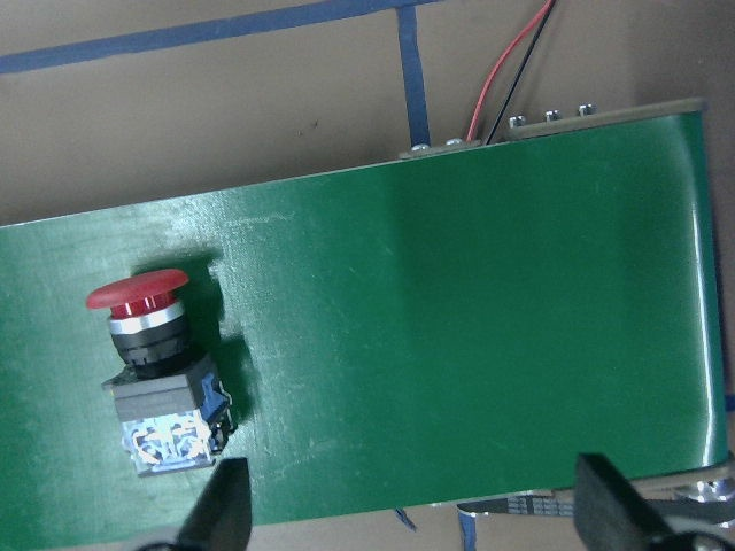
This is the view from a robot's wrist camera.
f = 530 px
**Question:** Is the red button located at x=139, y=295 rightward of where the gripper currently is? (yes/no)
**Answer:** No

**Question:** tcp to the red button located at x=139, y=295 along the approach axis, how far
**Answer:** 2.3 in

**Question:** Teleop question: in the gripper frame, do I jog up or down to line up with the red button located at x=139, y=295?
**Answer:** Up

